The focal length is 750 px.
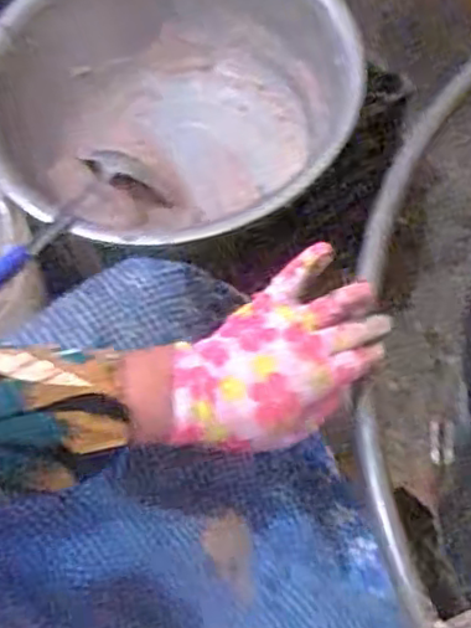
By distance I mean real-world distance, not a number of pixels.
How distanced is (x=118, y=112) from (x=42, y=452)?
25.92 inches

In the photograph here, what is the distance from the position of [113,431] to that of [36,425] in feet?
0.14

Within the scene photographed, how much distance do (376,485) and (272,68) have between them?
653 mm

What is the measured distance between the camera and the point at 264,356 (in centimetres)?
45.8

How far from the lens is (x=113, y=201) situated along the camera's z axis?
863 mm

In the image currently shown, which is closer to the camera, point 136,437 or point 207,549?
point 136,437

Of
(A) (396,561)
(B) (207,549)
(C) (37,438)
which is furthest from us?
(B) (207,549)

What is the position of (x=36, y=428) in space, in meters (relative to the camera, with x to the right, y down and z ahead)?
(-0.108, 0.063, 0.410)

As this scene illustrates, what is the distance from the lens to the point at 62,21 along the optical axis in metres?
0.94

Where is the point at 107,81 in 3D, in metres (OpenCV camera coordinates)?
(-0.159, -0.287, 0.976)

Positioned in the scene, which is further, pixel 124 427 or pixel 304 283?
pixel 304 283

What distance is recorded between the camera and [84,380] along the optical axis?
16.71 inches

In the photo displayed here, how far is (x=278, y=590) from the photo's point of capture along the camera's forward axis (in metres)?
0.56

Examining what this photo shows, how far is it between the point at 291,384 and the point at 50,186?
52.1 cm

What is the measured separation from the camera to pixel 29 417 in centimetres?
40.9

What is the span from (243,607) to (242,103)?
26.10 inches

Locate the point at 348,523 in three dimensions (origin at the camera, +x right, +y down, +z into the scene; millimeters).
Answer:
(106, 196, 686)

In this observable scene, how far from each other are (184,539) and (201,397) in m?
0.15

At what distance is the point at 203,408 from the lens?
0.44m

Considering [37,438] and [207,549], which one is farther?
[207,549]

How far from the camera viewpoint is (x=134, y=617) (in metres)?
0.48

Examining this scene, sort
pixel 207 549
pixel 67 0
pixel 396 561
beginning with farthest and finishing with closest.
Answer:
pixel 67 0, pixel 207 549, pixel 396 561

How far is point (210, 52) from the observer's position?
98.5 cm
